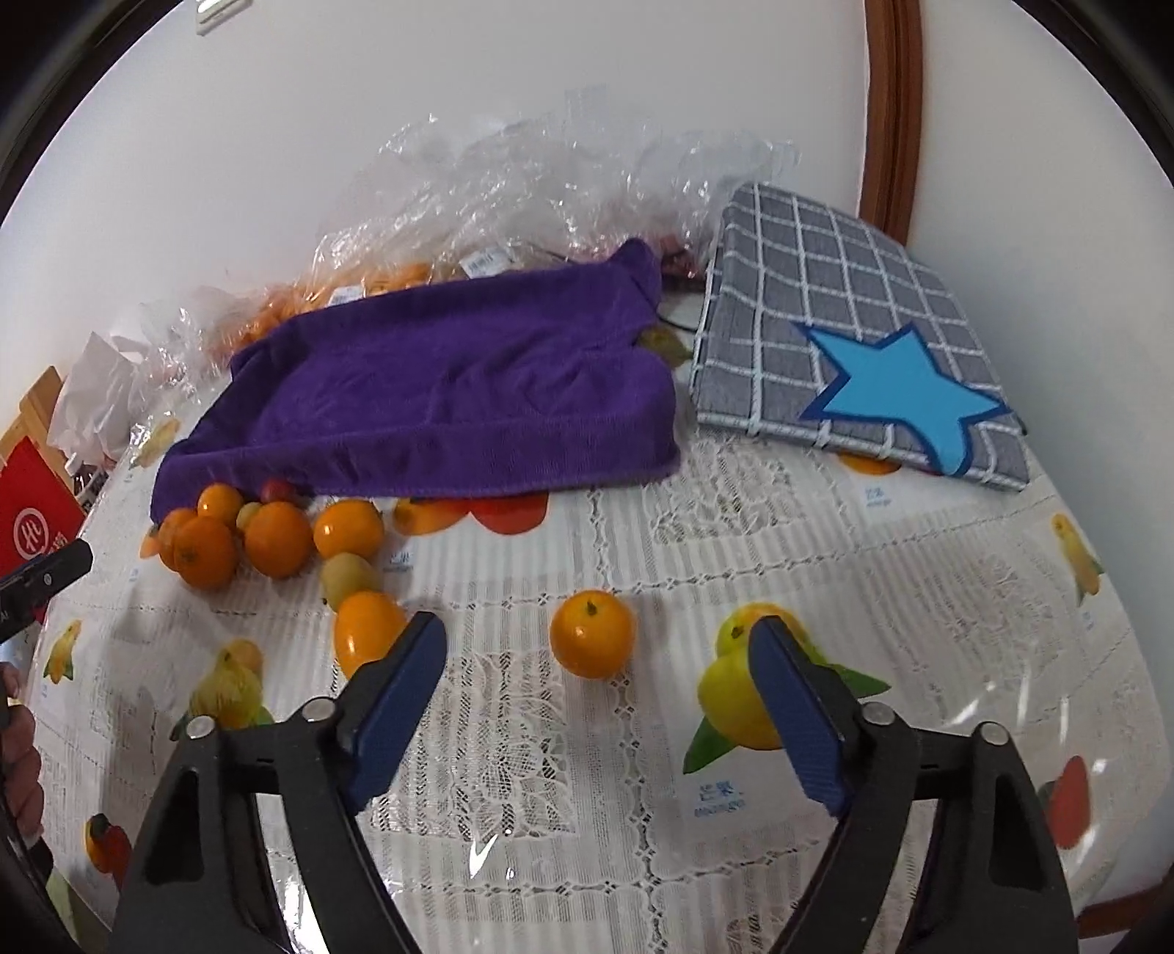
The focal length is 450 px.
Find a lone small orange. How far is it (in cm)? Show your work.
Position in the image: (591, 635)
Edges: (548, 629), (635, 639)
Size in pixels = √((635 - 548)² + (639 - 629)²) = 88 px
True size ≈ 3.1 cm
Distance = focal length · true size / size in pixels = 450 · 3.1 / 88 = 15.9 cm
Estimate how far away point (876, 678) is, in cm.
14.7
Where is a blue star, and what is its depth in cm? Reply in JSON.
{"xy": [902, 381], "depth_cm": 24.1}
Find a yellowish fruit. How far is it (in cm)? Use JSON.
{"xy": [349, 575], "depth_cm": 17.3}
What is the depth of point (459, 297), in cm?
35.1
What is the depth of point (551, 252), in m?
0.367
